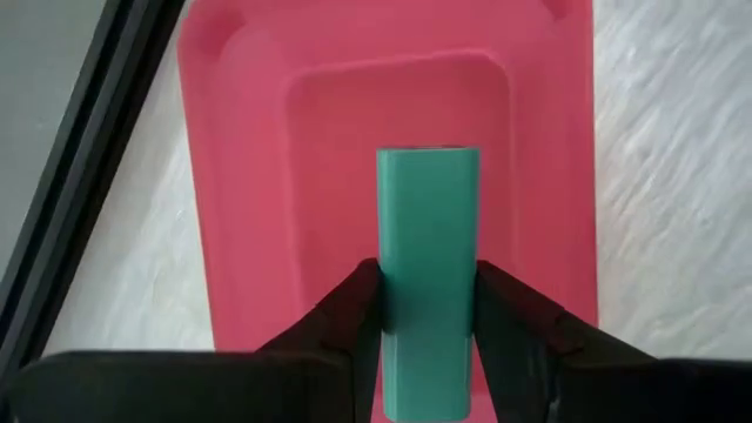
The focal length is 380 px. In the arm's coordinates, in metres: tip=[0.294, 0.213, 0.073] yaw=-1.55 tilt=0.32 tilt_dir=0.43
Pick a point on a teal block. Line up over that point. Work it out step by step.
Teal block: at (428, 259)
Going straight down, the gripper lands at: (414, 281)
Error right in the image ≈ 0.004 m
Error up in the image ≈ 0.010 m
Image right, in the arm's axes = (cos(yaw), sin(yaw)) = (cos(-1.55), sin(-1.55)) = (0.021, -1.000)
Image up, in the arm's axes = (-sin(yaw), cos(yaw)) = (1.000, 0.021)
Move = error right * image right + error up * image up = 0.004 * (0.021, -1.000) + 0.010 * (1.000, 0.021) = (0.010, -0.004) m
Goal = tip + move = (0.294, 0.213) + (0.010, -0.004) = (0.304, 0.209) m
Distance to move = sqrt(0.010^2 + (-0.004)^2) = 0.011 m
Lined up already (within 0.02 m)? 0.011 < 0.02, so yes
